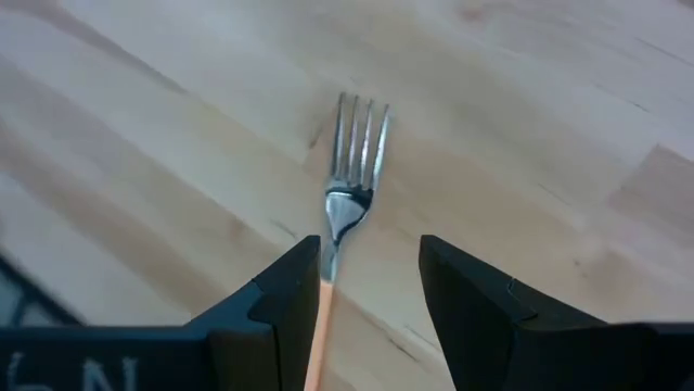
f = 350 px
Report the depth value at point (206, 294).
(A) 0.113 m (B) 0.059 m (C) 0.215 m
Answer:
C
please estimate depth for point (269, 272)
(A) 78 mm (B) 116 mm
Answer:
A
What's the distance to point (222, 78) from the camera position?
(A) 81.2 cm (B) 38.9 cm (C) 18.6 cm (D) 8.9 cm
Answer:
C
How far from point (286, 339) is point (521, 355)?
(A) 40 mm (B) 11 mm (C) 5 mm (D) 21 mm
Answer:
A
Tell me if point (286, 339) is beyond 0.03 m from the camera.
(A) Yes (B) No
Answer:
A
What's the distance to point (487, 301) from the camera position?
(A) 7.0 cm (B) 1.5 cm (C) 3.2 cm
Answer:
A
